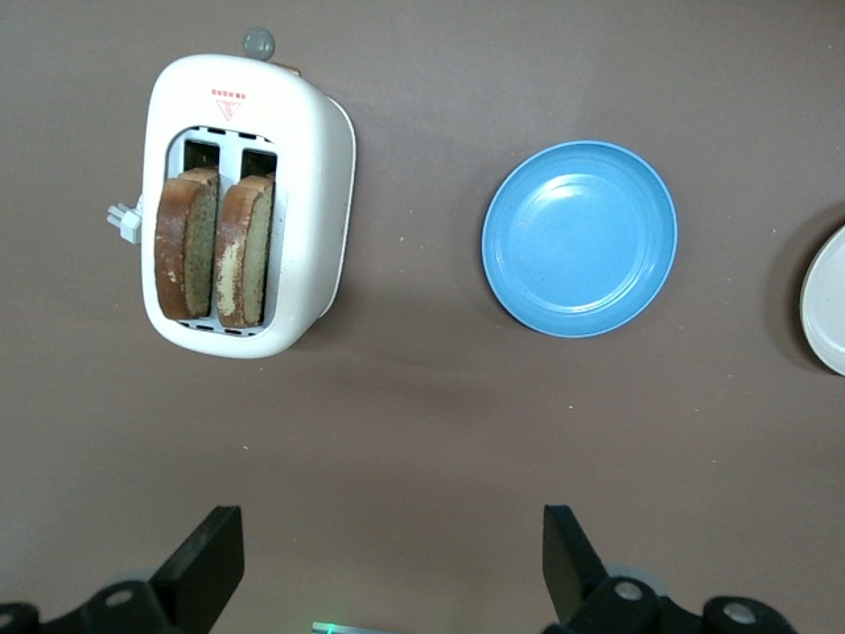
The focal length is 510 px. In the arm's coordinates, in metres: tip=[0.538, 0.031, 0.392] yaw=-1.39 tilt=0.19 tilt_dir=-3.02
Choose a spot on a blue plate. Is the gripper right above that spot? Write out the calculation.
Blue plate: at (578, 241)
Going straight down, the gripper lands at: (420, 277)
Error right in the picture ≈ 0.165 m
Error up in the picture ≈ 0.037 m
Picture right, in the arm's axes = (cos(yaw), sin(yaw)) = (cos(-1.39), sin(-1.39)) = (0.180, -0.984)
Picture up, in the arm's axes = (-sin(yaw), cos(yaw)) = (0.984, 0.180)
Move = error right × picture right + error up × picture up = 0.165 × (0.180, -0.984) + 0.037 × (0.984, 0.180) = (0.066, -0.156) m
Target = tip + move = (0.538, 0.031) + (0.066, -0.156) = (0.604, -0.125) m
Distance to move = √(0.066² + (-0.156)²) = 0.169 m
Lined up (within 0.02 m)? 0.169 ≥ 0.02, so no
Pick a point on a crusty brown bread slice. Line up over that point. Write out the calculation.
Crusty brown bread slice: at (186, 217)
Going straight down, the gripper lands at: (420, 277)
Error right in the picture ≈ -0.145 m
Error up in the picture ≈ 0.082 m
Picture right, in the arm's axes = (cos(yaw), sin(yaw)) = (cos(-1.39), sin(-1.39)) = (0.180, -0.984)
Picture up, in the arm's axes = (-sin(yaw), cos(yaw)) = (0.984, 0.180)
Move = error right × picture right + error up × picture up = -0.145 × (0.180, -0.984) + 0.082 × (0.984, 0.180) = (0.055, 0.157) m
Target = tip + move = (0.538, 0.031) + (0.055, 0.157) = (0.593, 0.188) m
Distance to move = √(0.055² + 0.157²) = 0.166 m
Lined up before the move (within 0.02 m)? 0.166 ≥ 0.02, so no
